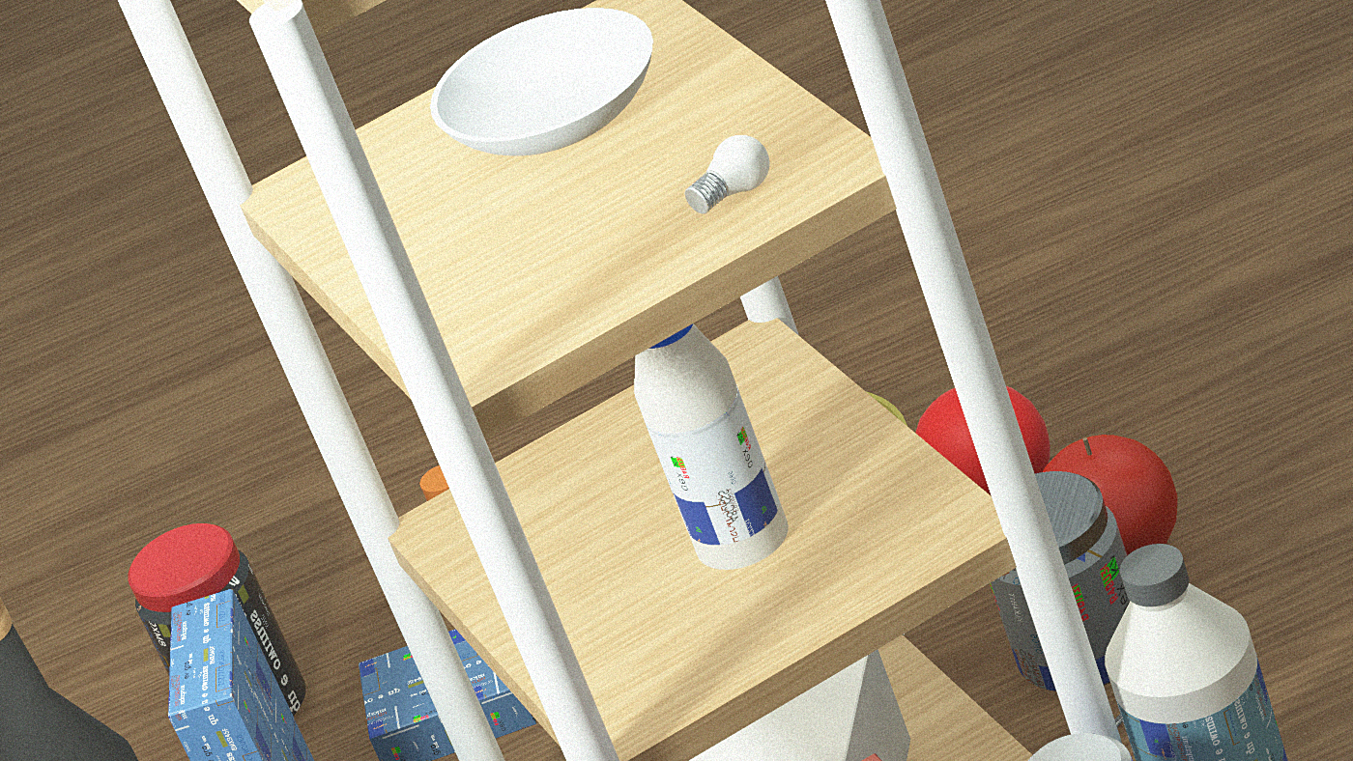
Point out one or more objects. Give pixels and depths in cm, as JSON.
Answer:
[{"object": "bowl", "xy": [544, 82], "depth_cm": 187.5}, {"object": "bottle", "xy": [1187, 669], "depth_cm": 187.6}]

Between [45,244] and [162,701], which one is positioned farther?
[45,244]

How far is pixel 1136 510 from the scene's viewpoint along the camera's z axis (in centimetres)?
211.1

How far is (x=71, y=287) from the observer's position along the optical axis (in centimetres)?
275.0

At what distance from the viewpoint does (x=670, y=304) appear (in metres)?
1.71

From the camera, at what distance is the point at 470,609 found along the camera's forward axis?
1.92 m

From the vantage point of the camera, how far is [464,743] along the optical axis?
2066 mm

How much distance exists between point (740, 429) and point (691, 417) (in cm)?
2.9

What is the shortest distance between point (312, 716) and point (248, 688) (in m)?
0.23

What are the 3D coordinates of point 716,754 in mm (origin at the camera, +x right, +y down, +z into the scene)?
(20, 185, 1988)

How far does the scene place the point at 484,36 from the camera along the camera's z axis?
2.86 m

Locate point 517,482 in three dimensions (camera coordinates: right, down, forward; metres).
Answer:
(-0.079, 0.050, 1.996)

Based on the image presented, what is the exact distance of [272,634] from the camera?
7.380 ft

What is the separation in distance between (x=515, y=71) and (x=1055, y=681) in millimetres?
380

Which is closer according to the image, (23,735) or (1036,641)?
(23,735)

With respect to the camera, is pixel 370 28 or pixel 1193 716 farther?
pixel 370 28

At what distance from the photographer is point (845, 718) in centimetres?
198.0

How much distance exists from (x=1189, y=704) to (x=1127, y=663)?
3.5 centimetres
